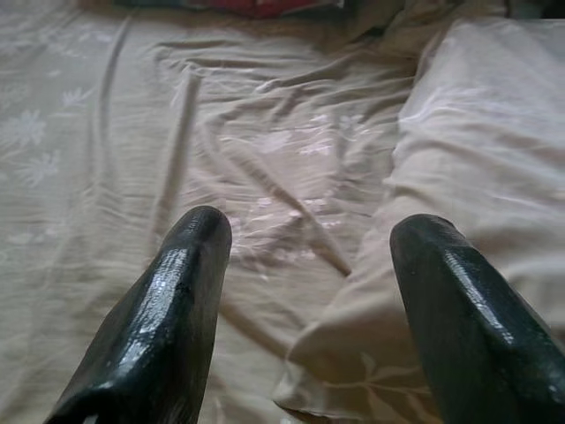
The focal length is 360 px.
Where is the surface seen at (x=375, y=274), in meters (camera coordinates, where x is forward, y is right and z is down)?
(0.289, 0.075, 0.051)

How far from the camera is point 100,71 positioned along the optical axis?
0.65 m

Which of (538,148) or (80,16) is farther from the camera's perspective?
(80,16)

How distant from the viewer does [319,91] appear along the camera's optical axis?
0.62m

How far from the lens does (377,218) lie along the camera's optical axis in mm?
366

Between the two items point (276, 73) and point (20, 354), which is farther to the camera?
point (276, 73)

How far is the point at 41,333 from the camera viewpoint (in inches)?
13.00

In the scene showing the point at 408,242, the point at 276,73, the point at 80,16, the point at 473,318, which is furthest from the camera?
the point at 80,16

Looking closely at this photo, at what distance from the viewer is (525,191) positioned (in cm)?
30.5

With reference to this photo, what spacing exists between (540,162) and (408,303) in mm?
320

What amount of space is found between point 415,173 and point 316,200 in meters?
0.13

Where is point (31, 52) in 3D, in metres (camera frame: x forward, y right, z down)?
(0.695, -0.510, -0.322)

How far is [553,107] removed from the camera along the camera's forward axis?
0.39 metres

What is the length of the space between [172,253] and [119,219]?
0.39 meters

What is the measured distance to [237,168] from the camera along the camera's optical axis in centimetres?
48.9

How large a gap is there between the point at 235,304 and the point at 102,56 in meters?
0.61

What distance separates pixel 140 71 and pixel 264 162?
34.6 cm

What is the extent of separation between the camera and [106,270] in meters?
0.37

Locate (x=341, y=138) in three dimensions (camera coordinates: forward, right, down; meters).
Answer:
(0.539, 0.086, -0.114)

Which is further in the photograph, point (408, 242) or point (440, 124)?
point (440, 124)

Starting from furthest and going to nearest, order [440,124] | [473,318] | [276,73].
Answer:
[276,73] → [440,124] → [473,318]

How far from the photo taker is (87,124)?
0.55m

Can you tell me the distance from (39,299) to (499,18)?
73.7 centimetres
